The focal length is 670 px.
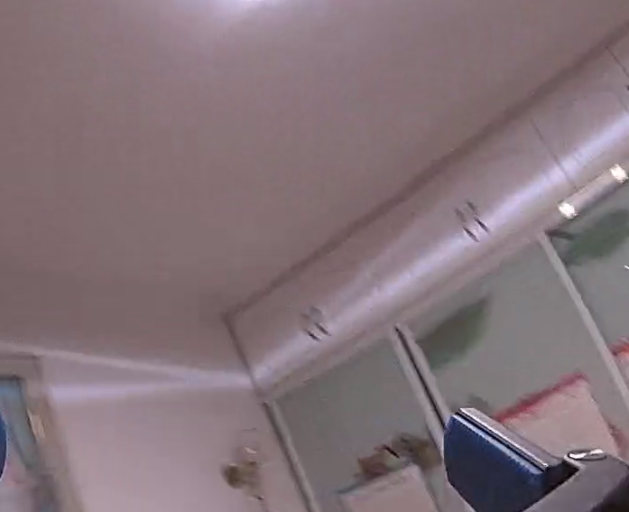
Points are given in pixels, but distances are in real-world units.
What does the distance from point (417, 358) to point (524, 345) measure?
451mm

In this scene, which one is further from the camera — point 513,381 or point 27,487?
point 513,381

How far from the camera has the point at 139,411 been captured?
240.6 cm

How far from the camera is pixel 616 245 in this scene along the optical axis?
232.4 cm

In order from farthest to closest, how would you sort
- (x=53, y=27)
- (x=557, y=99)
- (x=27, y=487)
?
(x=557, y=99) → (x=27, y=487) → (x=53, y=27)

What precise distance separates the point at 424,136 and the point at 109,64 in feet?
4.103

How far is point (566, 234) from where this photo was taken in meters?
2.434

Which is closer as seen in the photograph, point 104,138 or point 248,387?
point 104,138

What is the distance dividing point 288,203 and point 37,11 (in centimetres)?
127.5

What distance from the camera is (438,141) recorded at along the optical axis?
2.516m

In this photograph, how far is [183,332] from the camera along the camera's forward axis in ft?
9.295

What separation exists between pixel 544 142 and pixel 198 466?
181.1cm

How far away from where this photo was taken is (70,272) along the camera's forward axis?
94.04 inches

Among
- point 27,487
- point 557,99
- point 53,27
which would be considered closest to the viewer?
point 53,27

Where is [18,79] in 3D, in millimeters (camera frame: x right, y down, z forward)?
(-740, -450, 1548)

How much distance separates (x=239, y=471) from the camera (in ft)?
8.561

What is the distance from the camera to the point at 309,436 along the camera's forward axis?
2.921m

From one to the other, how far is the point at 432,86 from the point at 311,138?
454mm

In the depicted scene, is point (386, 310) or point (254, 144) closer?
point (254, 144)

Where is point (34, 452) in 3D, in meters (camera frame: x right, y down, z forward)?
(-0.887, 0.639, 1.971)

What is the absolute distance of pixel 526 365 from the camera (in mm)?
2455

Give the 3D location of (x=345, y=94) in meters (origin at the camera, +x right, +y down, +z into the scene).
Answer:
(0.102, -0.509, 2.095)

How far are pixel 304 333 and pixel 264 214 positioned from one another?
0.682 metres
